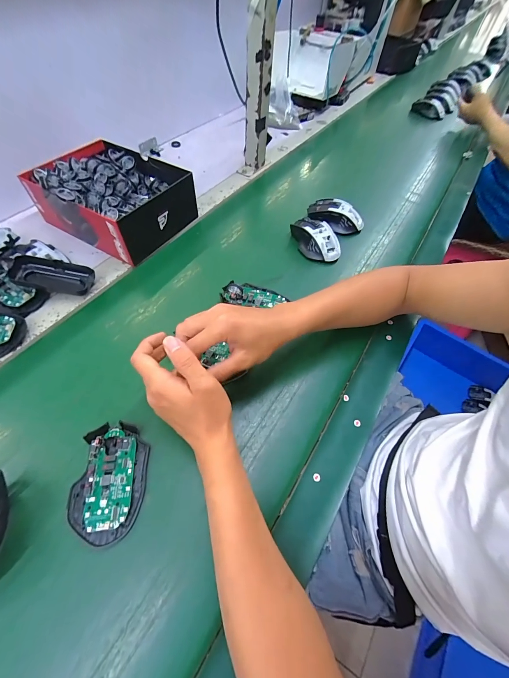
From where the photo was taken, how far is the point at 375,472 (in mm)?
436

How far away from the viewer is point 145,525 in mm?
290

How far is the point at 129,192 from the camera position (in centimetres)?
55.5

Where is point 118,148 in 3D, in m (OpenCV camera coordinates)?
(-0.266, -0.373, 0.556)

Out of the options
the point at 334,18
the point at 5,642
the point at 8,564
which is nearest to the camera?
the point at 5,642

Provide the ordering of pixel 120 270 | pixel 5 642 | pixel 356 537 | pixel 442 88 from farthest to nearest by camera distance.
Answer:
1. pixel 442 88
2. pixel 120 270
3. pixel 356 537
4. pixel 5 642

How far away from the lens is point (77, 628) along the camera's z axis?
0.816 feet

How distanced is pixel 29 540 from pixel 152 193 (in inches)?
22.20

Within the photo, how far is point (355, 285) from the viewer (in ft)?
1.268

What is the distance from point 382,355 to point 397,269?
12.6cm

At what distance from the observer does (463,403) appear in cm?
101.2

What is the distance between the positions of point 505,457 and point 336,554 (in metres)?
0.277

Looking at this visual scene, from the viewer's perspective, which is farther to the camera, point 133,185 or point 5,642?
point 133,185

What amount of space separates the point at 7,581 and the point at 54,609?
54 mm

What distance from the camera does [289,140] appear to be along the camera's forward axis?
809mm

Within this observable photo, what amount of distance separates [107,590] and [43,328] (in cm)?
34.4

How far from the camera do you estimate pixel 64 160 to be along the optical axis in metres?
0.514

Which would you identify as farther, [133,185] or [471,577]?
[133,185]

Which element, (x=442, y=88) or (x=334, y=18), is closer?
(x=334, y=18)

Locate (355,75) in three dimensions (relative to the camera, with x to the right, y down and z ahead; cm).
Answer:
(35.8, -93.1, 100.6)

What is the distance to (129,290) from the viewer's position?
1.552 feet

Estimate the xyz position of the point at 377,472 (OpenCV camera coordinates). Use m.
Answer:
(0.189, 0.204, 0.436)

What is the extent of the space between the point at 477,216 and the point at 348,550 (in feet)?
3.663
